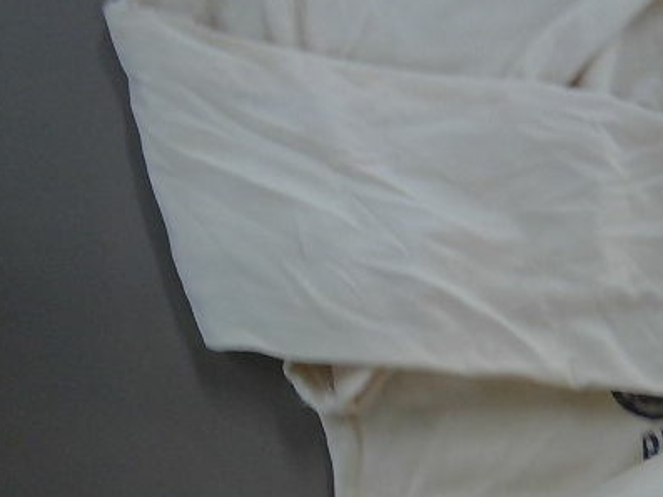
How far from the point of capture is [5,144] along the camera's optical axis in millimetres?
344

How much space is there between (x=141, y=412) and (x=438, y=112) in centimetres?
18.2

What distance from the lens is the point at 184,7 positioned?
34.2 cm

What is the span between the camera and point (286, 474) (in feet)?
1.088

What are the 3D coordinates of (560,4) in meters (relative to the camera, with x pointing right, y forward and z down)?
(0.102, 0.346, -0.109)

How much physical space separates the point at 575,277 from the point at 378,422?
0.344ft

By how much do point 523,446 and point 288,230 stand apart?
5.27 inches

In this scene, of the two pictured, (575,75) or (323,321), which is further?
(575,75)

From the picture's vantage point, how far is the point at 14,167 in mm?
343

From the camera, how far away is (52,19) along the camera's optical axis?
1.143 feet

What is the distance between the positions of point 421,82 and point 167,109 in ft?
0.354

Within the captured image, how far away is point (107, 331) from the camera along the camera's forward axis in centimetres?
34.0

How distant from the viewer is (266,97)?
33.5 cm

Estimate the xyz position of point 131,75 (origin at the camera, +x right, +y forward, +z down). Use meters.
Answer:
(-0.083, 0.338, -0.072)

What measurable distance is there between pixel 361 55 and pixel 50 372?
190 millimetres

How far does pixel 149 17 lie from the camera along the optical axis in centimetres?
34.0

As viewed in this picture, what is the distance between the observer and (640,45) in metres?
0.349

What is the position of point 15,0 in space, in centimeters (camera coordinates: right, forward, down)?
(-13.3, 34.9, -10.5)

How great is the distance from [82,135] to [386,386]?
168mm

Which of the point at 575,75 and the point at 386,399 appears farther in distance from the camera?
the point at 575,75
